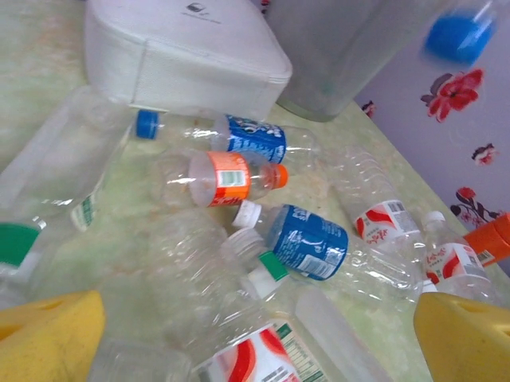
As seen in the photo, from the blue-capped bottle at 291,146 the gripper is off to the left.
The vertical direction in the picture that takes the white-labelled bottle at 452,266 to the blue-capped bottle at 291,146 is up.
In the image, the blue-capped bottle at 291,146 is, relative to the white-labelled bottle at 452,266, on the left.
